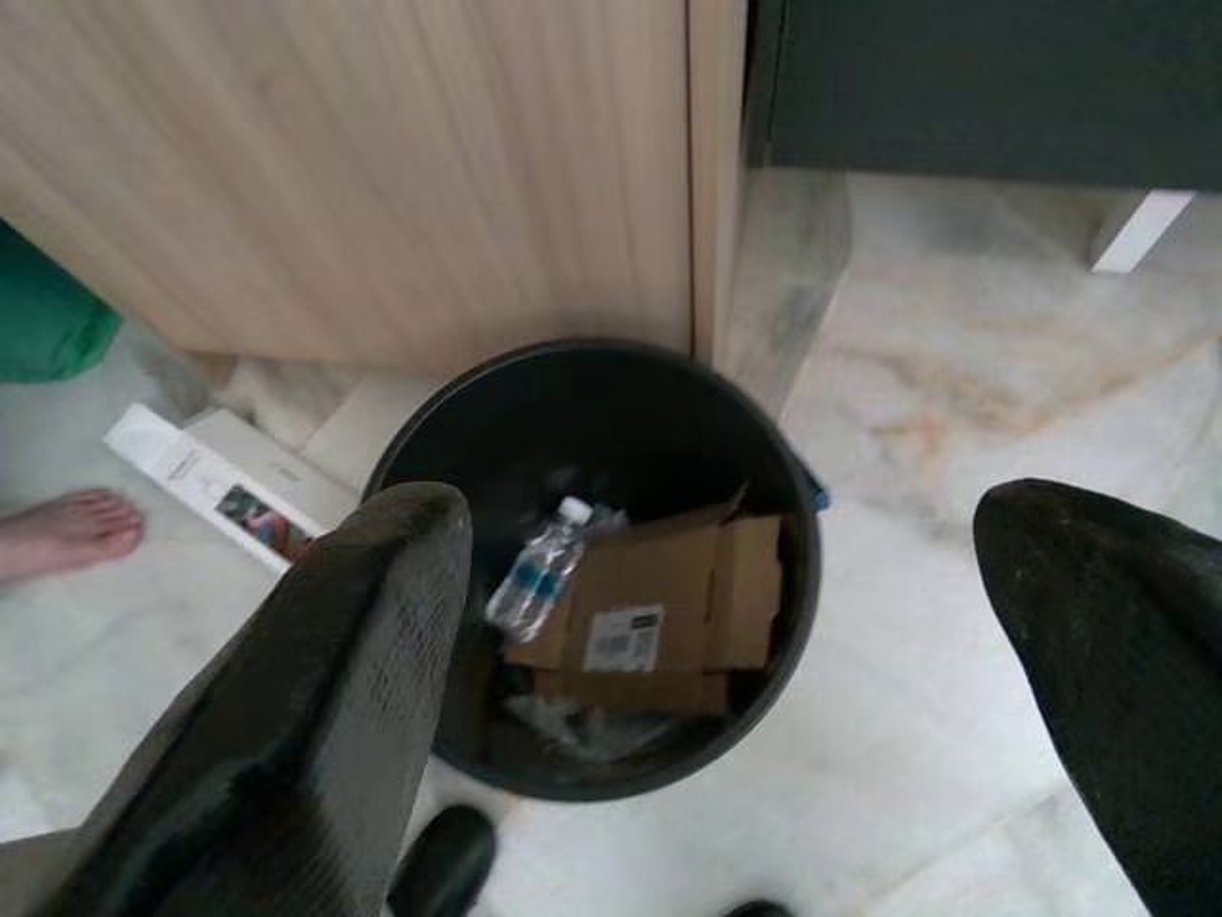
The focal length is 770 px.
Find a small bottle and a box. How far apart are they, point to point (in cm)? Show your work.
Small bottle: at (524, 600), depth: about 67.7 cm
Box: at (669, 606), depth: about 57.6 cm
Offset in the image plane: about 12.0 cm
Depth offset = 67.7 - 57.6 = 10.1 cm
Straight-line distance = sqrt(offset in the image plane^2 + depth offset^2) = sqrt(12.0^2 + 10.1^2) = 15.7 cm
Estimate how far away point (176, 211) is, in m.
0.57
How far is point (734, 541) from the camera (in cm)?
53.1
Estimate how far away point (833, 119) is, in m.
0.57
